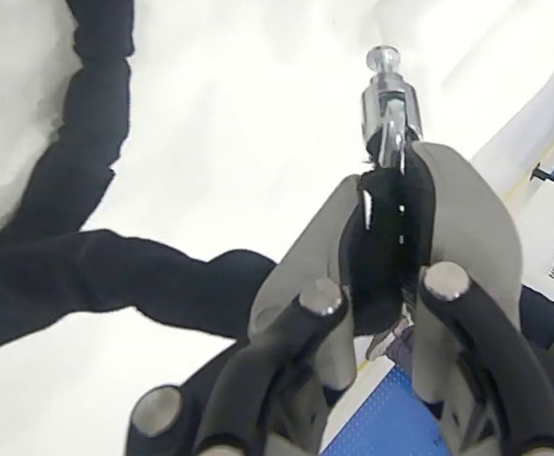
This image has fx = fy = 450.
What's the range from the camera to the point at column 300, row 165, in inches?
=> 16.9 in
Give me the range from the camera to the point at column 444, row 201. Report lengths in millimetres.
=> 93 mm
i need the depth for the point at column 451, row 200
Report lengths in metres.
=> 0.093 m
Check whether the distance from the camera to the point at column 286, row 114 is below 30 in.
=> Yes
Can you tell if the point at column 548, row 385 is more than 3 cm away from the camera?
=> Yes
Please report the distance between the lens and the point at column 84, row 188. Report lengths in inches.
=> 11.2 in
